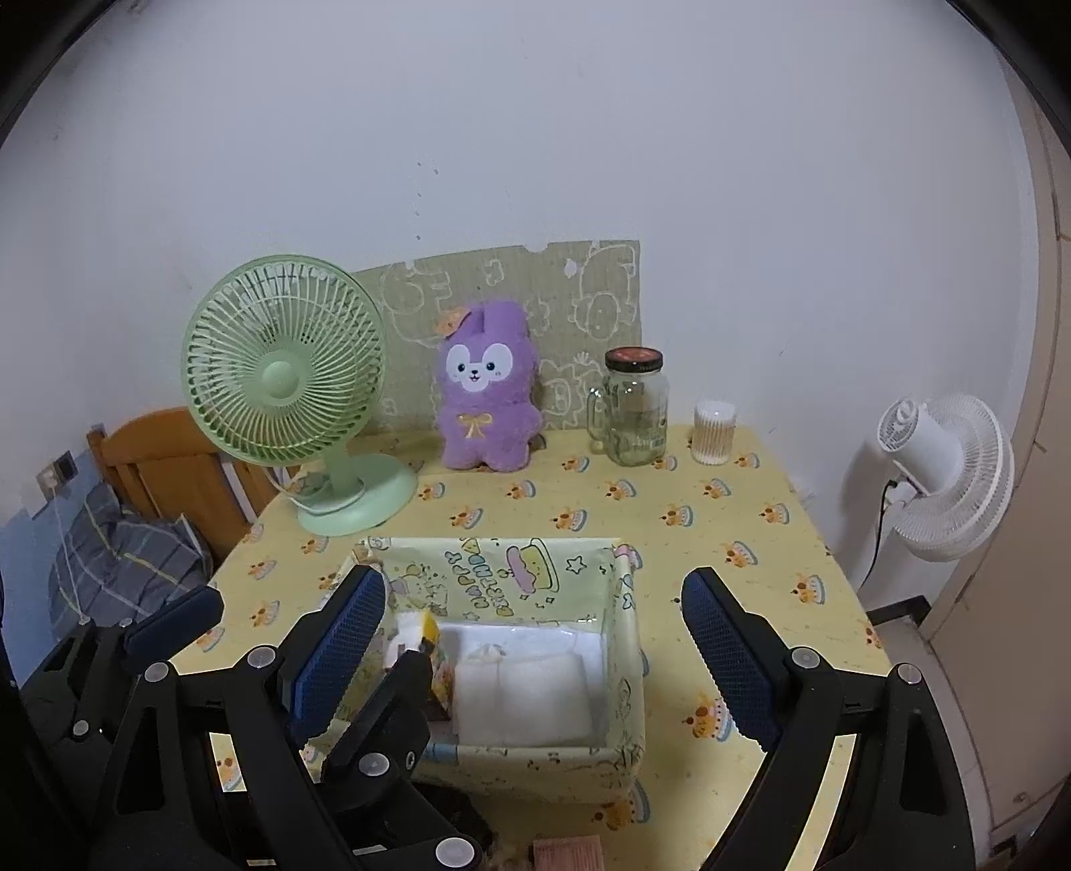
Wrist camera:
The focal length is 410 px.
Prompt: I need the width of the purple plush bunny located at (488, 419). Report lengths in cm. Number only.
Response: 12.2

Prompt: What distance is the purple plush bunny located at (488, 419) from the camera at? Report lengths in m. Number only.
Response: 0.517

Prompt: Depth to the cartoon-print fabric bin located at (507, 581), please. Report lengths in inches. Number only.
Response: 11.4

